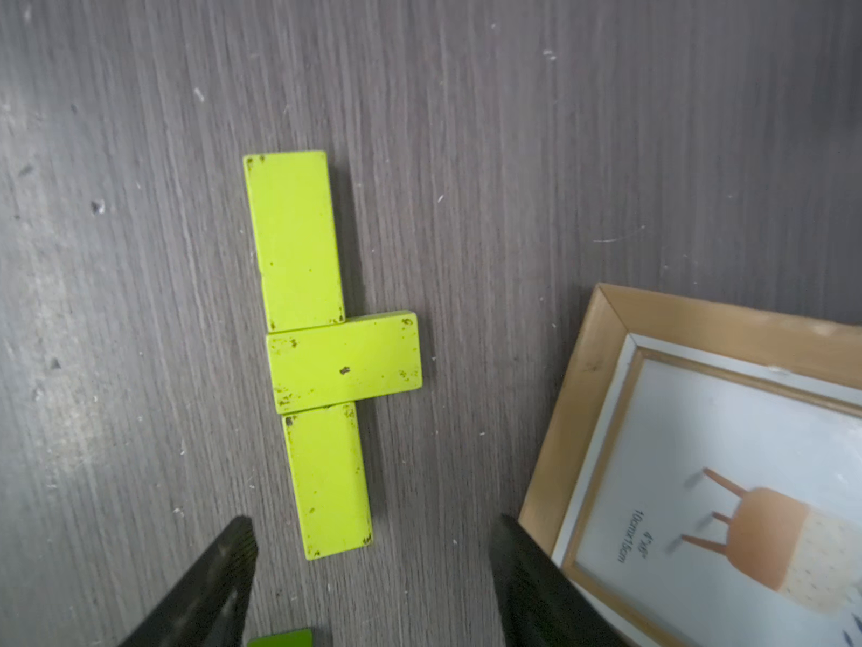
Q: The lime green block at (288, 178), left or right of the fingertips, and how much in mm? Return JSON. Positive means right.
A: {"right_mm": -35}
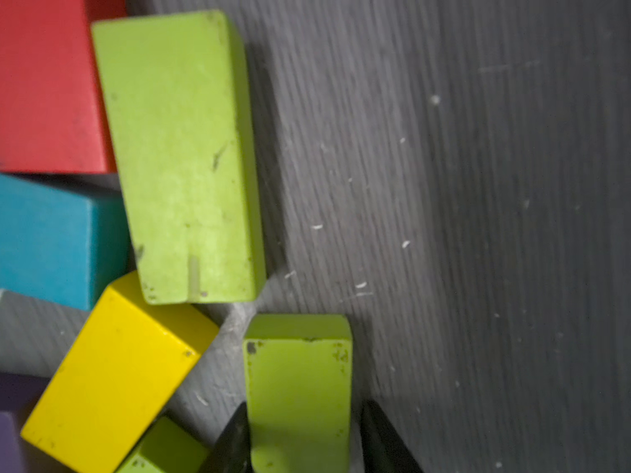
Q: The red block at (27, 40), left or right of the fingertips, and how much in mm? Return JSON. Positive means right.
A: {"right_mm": -62}
